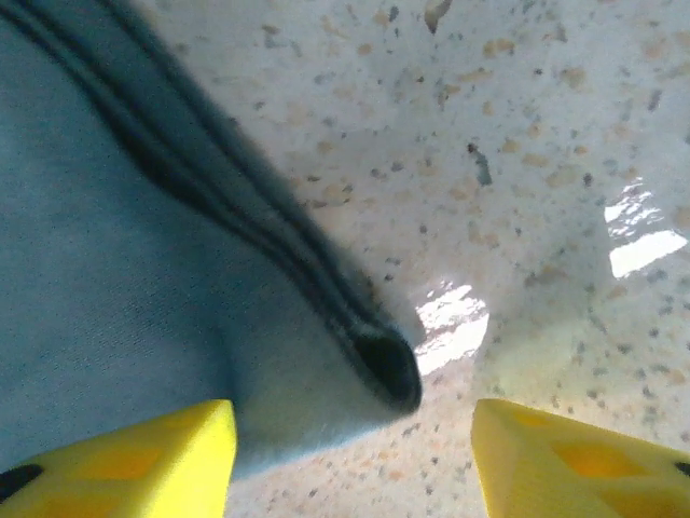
Q1. distance camera the point at (x=246, y=35)
Give it in mm. Use a full sentence.
A1. The range from the camera to the point at (x=246, y=35) is 69 millimeters.

Q2. Measure the straight-line distance from the point at (x=322, y=435) to the point at (x=155, y=190). Give it in mm. Use a full sentence.
A2. As the crow flies, the point at (x=322, y=435) to the point at (x=155, y=190) is 65 millimeters.

Q3. Along the viewing direction, how far away is the point at (x=421, y=255), in mm? Use a full sentence.
A3. From the lens, the point at (x=421, y=255) is about 82 millimeters away.

Q4. Tell which is farther away: the point at (x=322, y=435) or the point at (x=647, y=280). Use a full sentence.
A4. Comparing how far the point at (x=322, y=435) and the point at (x=647, y=280) are from the camera, the farther is the point at (x=322, y=435).

Q5. How far into the scene is the point at (x=120, y=127), counting from the camera, in mm? Use a full sentence.
A5. Looking through the camera, the point at (x=120, y=127) is about 80 millimeters away.

Q6. Tell me the distance between the camera and the point at (x=155, y=190). Give it in mm. Use a full sentence.
A6. From the lens, the point at (x=155, y=190) is about 85 millimeters away.

